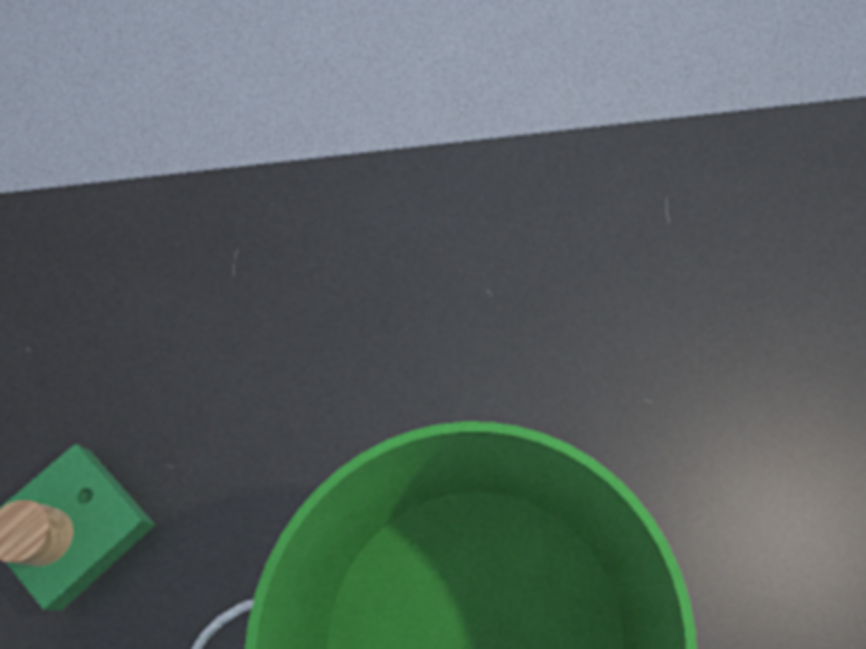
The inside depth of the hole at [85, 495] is 0.005 m.
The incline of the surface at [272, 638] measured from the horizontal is 89°.
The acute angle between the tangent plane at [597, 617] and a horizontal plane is 0°.
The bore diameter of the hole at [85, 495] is 0.009 m.
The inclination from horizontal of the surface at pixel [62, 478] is 0°.
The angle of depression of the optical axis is 68°.
